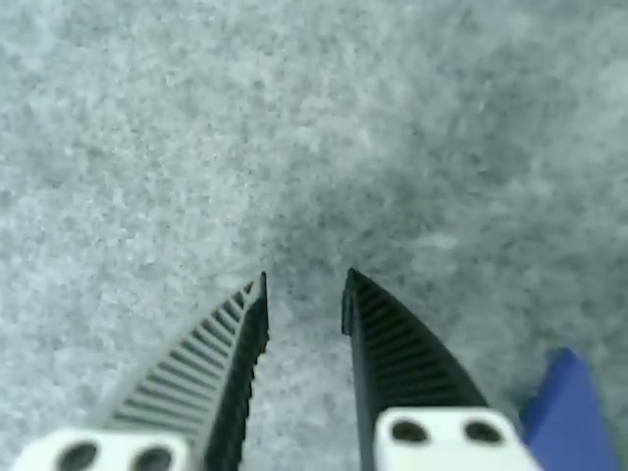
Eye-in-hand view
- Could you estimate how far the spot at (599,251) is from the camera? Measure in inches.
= 4.7
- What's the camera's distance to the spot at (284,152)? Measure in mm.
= 123
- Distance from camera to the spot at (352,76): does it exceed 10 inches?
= no
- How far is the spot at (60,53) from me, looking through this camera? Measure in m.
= 0.125
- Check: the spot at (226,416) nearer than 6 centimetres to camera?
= no
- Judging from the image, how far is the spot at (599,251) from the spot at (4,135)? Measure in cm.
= 17.1
